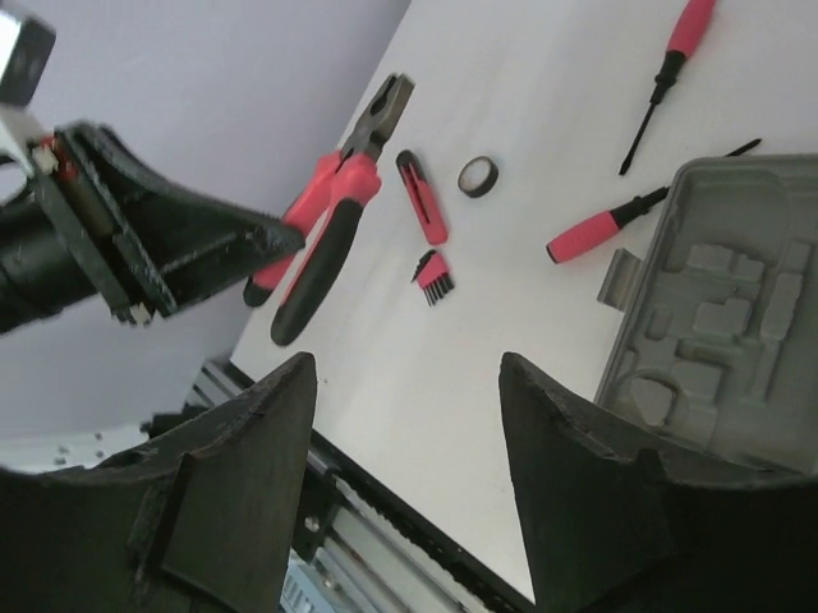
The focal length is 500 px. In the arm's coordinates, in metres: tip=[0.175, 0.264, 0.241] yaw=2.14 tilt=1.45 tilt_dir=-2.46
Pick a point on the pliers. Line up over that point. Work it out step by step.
Pliers: pixel (345, 181)
Going straight down, the gripper lands at: (657, 475)
Gap right in the picture ~ -0.061 m
Gap up in the picture ~ 0.124 m
Picture right, in the arm's axes = (cos(yaw), sin(yaw)) = (cos(2.14), sin(2.14)) = (-0.539, 0.842)
Picture up, in the arm's axes = (-sin(yaw), cos(yaw)) = (-0.842, -0.539)
Move = gap right * picture right + gap up * picture up = -0.061 * (-0.539, 0.842) + 0.124 * (-0.842, -0.539) = (-0.072, -0.118) m
New position = tip + move = (0.175, 0.264) + (-0.072, -0.118) = (0.103, 0.146) m
Length of the move = sqrt((-0.072)**2 + (-0.118)**2) = 0.138 m
Lined up already (within 0.02 m)? 0.138 >= 0.02, so no
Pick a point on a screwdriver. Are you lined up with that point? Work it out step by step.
Screwdriver: pixel (694, 19)
Going straight down, the gripper lands at: (657, 475)
Gap right in the picture ~ 0.114 m
Gap up in the picture ~ 0.336 m
Picture right, in the arm's axes = (cos(yaw), sin(yaw)) = (cos(2.14), sin(2.14)) = (-0.539, 0.842)
Picture up, in the arm's axes = (-sin(yaw), cos(yaw)) = (-0.842, -0.539)
Move = gap right * picture right + gap up * picture up = 0.114 * (-0.539, 0.842) + 0.336 * (-0.842, -0.539) = (-0.344, -0.085) m
New position = tip + move = (0.175, 0.264) + (-0.344, -0.085) = (-0.169, 0.179) m
Length of the move = sqrt((-0.344)**2 + (-0.085)**2) = 0.354 m
Lined up (within 0.02 m)? 0.354 >= 0.02, so no
